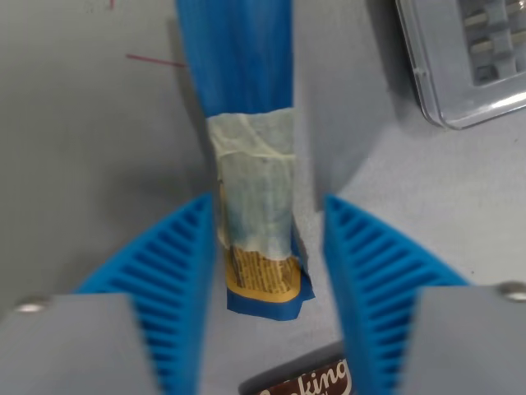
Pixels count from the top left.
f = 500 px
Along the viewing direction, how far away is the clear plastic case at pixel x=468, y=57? 6.9 inches
